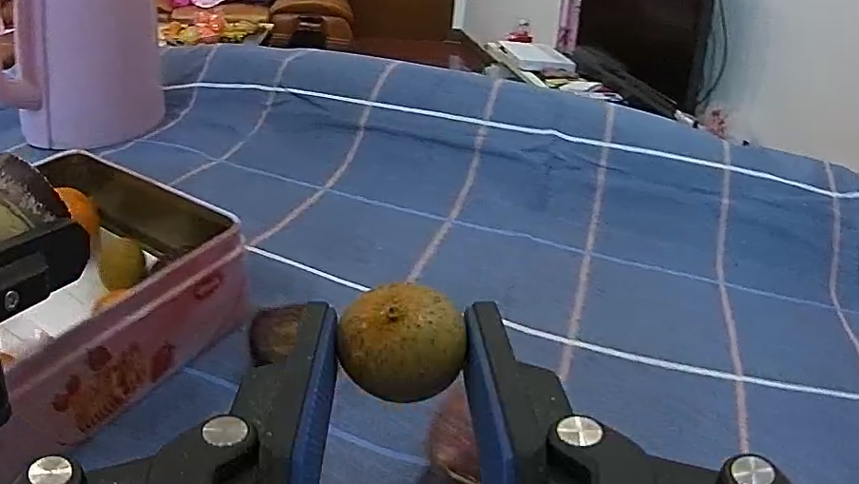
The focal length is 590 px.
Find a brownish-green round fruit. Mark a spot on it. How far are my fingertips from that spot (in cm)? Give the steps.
Where the fingertips would meet: pixel (399, 328), depth ≈ 12.9 cm
Brownish-green round fruit: pixel (400, 343), depth ≈ 10.6 cm
Forward = object depth − fingertip depth = 10.6 − 12.9 = -2.3 cm
Right of the fingertips ≈ 0.0 cm
Down from the fingertips ≈ -0.4 cm
Total distance = √(forward² + right² + down²) = √((-2.3)² + 0.0² + (-0.4)²) = 2.3 cm
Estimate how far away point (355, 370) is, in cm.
10.9
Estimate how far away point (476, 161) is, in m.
0.40
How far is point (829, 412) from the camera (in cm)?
20.6
